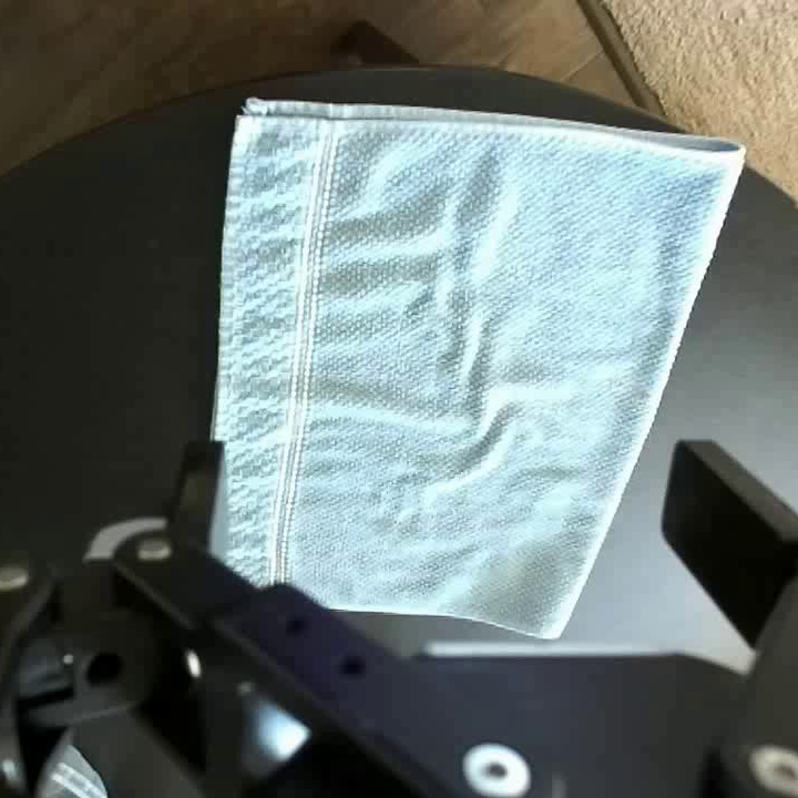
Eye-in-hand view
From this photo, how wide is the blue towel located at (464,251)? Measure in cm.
About 33.1 centimetres, judging by the image.
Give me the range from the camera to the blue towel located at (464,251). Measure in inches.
That's 21.2 inches.
